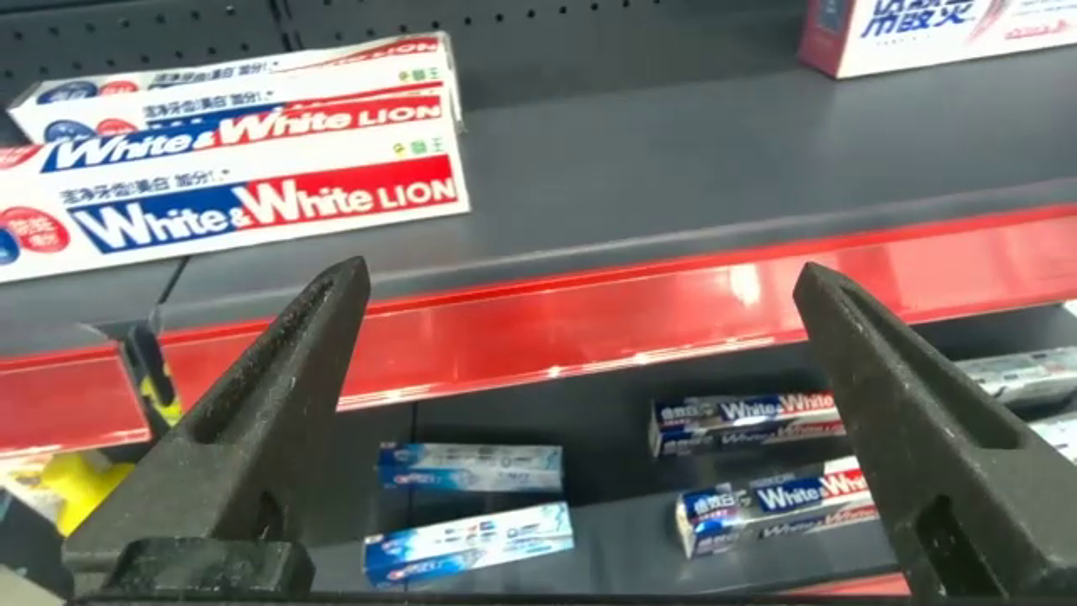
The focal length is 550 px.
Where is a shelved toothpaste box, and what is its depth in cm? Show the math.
Pixel: (278, 175)
Opposite edges: (217, 125), (235, 247)
Apparent size = sqrt((235 - 217)^2 + (247 - 125)^2) = 123 px
Physical size: about 4.8 cm
Depth = focal length * physical size / apparent size = 550 * 4.8 / 123 = 21.5 cm
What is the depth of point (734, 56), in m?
0.342
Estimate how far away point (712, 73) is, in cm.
32.5
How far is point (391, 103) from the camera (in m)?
0.215
